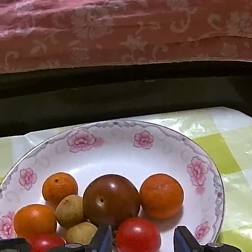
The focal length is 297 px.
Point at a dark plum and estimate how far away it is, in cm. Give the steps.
Pixel: (111, 201)
Edge pixels: (85, 215), (134, 186)
Size in pixels = √((134 − 85)² + (215 − 186)²) = 57 px
Real size ≈ 4.2 cm
Depth = focal length × real size ÷ size in pixels = 297 × 4.2 ÷ 57 = 21.9 cm
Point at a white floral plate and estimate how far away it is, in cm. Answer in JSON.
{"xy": [206, 183], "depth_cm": 22.5}
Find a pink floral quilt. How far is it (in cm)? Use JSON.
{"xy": [142, 11], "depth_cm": 27.6}
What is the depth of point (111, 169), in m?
0.27
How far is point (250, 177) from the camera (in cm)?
25.6
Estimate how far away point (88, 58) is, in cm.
30.1
